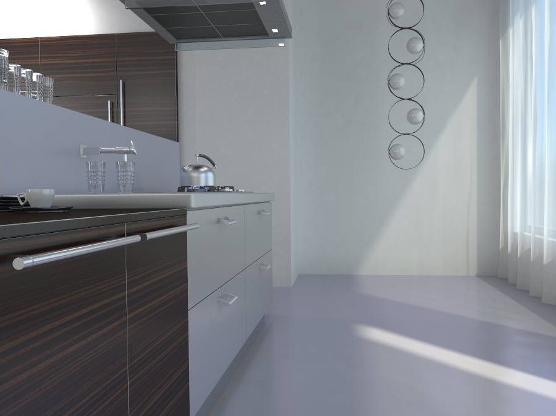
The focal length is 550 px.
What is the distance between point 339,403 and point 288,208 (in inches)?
121

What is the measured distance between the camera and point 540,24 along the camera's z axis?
14.9 feet

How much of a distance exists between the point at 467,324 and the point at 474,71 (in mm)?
3208

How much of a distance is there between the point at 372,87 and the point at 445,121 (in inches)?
33.9

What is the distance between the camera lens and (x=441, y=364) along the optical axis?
288 cm

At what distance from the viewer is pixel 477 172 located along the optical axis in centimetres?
592

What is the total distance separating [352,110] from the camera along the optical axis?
19.9ft

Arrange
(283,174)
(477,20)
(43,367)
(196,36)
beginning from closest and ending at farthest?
(43,367)
(196,36)
(283,174)
(477,20)

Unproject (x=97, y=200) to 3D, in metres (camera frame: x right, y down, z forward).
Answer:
(-0.65, -0.03, 1.98)

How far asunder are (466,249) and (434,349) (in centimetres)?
303

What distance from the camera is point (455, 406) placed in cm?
232

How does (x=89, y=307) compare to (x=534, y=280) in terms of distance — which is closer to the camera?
(x=89, y=307)

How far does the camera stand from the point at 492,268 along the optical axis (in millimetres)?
5921

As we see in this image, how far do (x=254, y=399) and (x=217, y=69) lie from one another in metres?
3.70

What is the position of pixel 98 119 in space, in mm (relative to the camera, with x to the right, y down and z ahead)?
(-921, -455, 2829)

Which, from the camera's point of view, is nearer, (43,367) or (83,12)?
(43,367)

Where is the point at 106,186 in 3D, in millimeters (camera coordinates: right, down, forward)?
(-908, -113, 2911)

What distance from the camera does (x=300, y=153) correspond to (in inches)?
242

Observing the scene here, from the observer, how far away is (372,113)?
604cm

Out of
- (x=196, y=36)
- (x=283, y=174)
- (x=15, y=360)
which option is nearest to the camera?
(x=15, y=360)

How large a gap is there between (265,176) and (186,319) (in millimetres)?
3487

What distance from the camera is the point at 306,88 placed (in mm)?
6120

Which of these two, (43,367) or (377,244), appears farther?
(377,244)
